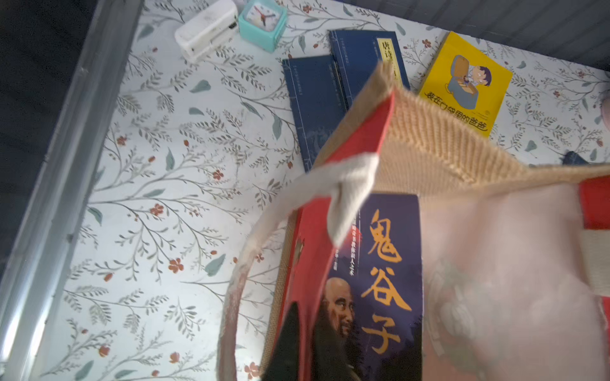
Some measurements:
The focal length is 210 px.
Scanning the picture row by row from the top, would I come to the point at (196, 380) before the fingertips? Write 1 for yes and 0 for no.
0
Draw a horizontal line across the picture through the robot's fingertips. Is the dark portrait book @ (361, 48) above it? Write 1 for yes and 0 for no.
1
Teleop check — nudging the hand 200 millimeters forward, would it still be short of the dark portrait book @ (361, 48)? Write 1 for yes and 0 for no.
1
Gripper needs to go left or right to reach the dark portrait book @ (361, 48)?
Right
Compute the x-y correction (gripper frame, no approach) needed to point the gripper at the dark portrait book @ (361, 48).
Right: 97 millimeters and up: 126 millimeters
